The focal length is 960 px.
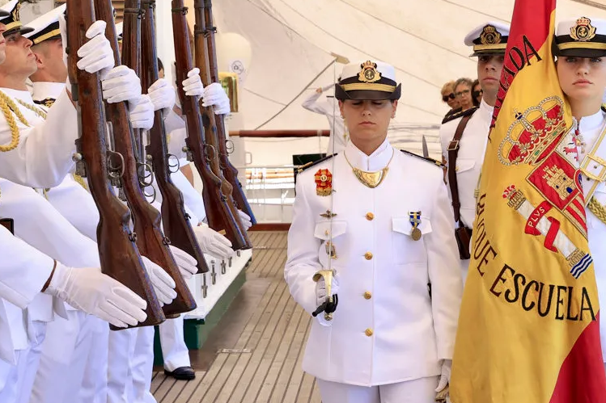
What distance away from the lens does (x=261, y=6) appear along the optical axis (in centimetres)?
847

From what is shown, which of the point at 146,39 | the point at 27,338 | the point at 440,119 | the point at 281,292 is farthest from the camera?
the point at 440,119

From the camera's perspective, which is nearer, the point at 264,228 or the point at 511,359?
the point at 511,359

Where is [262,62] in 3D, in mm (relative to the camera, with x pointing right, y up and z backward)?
(-428, 1471, -10165)

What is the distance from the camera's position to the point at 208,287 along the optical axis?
5647 mm

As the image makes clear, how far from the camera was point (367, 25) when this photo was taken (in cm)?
778

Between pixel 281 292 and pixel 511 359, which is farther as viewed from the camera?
pixel 281 292

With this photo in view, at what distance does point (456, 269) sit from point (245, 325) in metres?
3.56

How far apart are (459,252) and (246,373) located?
2.04 metres

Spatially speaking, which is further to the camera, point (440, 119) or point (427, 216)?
point (440, 119)

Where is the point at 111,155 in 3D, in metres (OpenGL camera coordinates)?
(-0.41, 0.10, -2.05)

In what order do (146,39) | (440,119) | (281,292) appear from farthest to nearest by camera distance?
(440,119) → (281,292) → (146,39)

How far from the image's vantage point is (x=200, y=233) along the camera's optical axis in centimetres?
292

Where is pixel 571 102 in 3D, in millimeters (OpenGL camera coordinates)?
(690, 256, -2481)

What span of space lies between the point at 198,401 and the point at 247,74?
600 cm

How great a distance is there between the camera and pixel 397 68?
7820 mm

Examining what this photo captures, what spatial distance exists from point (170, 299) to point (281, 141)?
8686mm

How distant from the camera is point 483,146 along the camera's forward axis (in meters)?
3.19

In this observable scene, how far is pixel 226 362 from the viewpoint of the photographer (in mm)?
5159

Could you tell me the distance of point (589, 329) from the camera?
7.49ft

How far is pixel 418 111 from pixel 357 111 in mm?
5906

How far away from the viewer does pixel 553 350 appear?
230cm

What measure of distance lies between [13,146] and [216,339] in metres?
3.57
